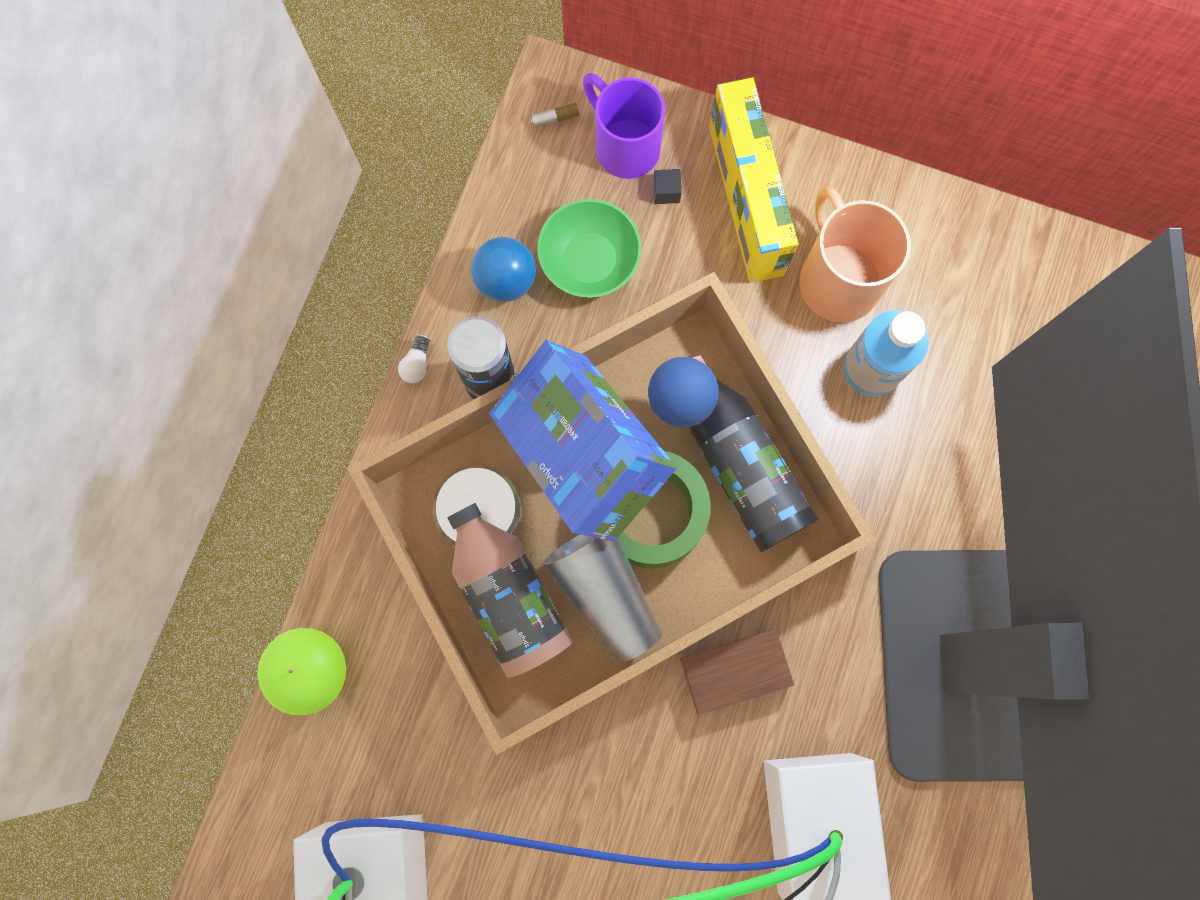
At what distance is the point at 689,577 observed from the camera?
111.1 centimetres

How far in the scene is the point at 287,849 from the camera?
1.065m

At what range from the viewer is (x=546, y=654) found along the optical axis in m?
1.020

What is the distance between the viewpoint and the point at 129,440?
1.400 metres

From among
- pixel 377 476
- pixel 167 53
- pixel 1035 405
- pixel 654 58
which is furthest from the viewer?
pixel 654 58

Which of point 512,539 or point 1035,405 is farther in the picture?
point 512,539

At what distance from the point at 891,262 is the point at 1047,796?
518 millimetres

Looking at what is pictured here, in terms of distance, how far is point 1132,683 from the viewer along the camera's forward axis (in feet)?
2.473

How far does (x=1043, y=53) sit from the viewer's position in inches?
45.15

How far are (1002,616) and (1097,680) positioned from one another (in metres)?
0.292

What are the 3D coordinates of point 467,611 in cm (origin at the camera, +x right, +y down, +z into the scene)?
(-13.0, 15.9, 110.5)

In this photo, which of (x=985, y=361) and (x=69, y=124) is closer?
(x=69, y=124)

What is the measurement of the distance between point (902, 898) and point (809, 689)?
0.208 metres

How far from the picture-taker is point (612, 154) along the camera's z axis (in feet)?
3.772

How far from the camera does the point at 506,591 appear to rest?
3.342 ft

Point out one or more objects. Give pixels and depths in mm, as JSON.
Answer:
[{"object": "bottle", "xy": [505, 594], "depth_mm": 1018}, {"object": "bowl", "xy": [589, 248], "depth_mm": 1176}]

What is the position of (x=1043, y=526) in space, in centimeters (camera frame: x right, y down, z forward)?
(35.6, 6.1, 90.3)

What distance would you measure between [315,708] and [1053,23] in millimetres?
966
